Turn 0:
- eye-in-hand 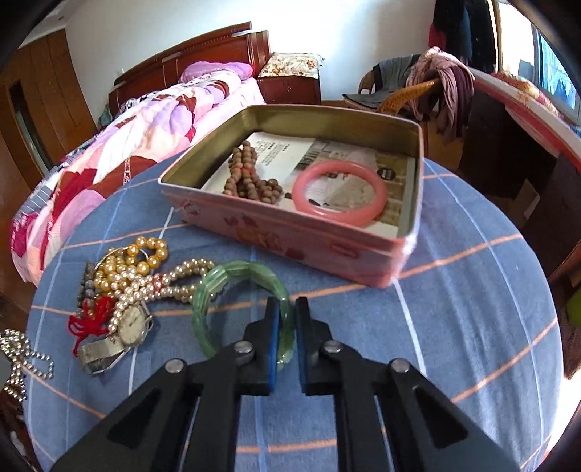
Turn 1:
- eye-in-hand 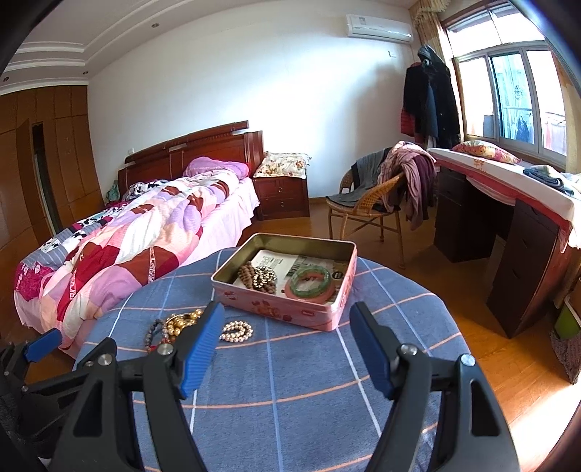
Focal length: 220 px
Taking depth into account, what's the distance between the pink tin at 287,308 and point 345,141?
Around 2415 millimetres.
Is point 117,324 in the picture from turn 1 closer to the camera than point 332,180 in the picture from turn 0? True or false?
False.
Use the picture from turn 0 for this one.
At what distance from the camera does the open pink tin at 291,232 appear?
Around 126 millimetres.
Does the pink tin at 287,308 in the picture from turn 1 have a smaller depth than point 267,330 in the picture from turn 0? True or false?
False.
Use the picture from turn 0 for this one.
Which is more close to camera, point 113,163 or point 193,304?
Point 193,304.
